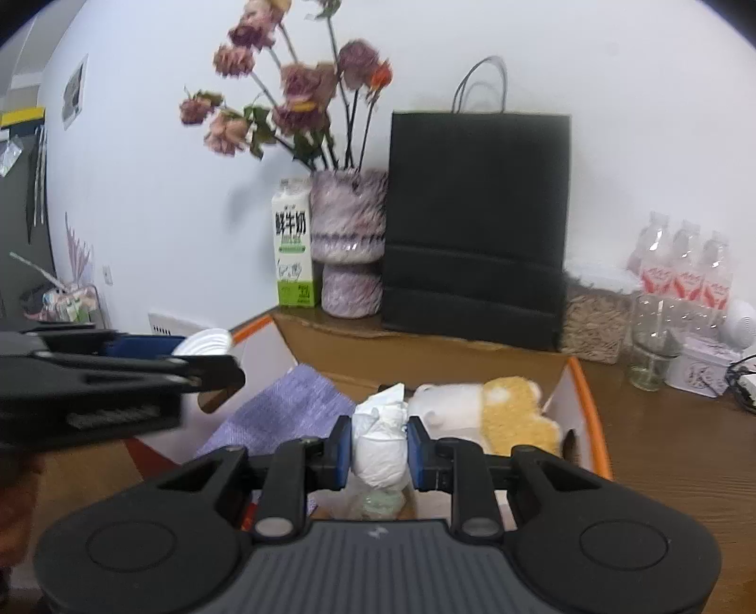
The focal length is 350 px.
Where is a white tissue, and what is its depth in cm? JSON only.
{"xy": [379, 421], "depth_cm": 12.3}
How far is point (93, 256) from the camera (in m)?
1.212
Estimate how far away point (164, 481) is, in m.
0.067
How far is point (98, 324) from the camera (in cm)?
132.7
